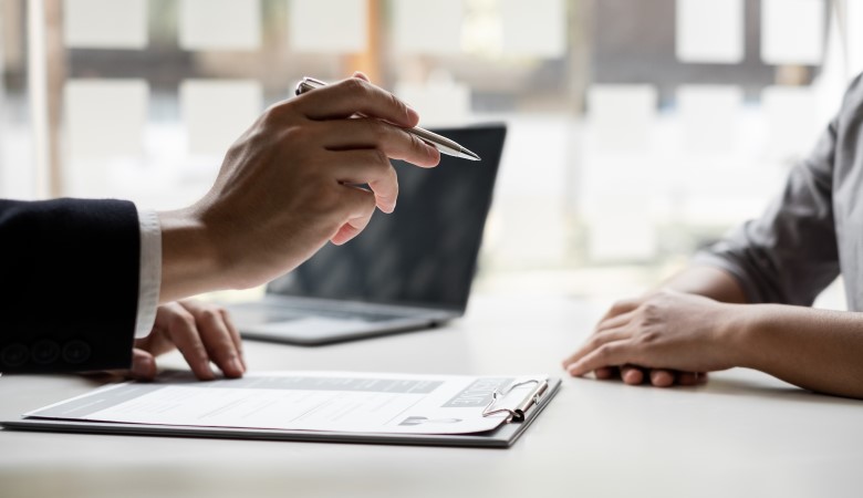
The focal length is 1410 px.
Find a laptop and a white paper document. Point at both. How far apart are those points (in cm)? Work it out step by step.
Laptop: at (392, 259), depth ≈ 124.3 cm
White paper document: at (305, 403), depth ≈ 80.6 cm
Gap across the image ≈ 8.7 cm
Depth gap = 124.3 - 80.6 = 43.7 cm
Distance = √(gap across the image² + depth gap²) = √(8.7² + 43.7²) = 44.6 cm
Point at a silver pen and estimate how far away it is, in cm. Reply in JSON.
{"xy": [416, 130], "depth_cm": 83.8}
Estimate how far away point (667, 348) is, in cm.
88.9
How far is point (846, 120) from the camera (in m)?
1.113
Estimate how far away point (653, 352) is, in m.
0.892
